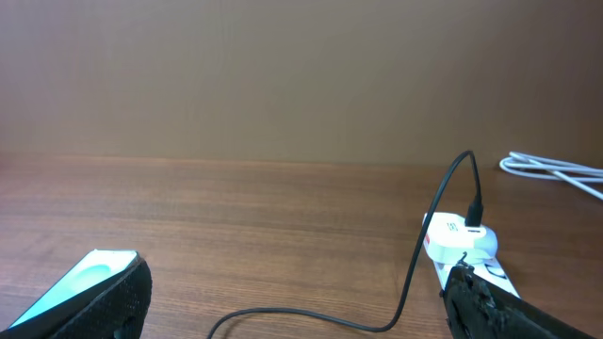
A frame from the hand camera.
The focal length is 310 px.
Of point (x=173, y=94) and point (x=503, y=279), the one with the larger depth is point (x=173, y=94).
Of point (x=329, y=297) and point (x=34, y=223), the one with the larger depth is point (x=34, y=223).
Of point (x=448, y=135) and point (x=476, y=22), the one with the larger depth is point (x=448, y=135).
Point (x=365, y=120) has a depth from the camera of 599 mm.
A string stretched from point (x=503, y=279) to point (x=476, y=22) would measure 418 mm.
The real-world distance between point (x=329, y=297) and point (x=173, y=94) is approximately 504 mm.
Straight-line distance, point (x=34, y=223) to point (x=365, y=120): 580 mm.
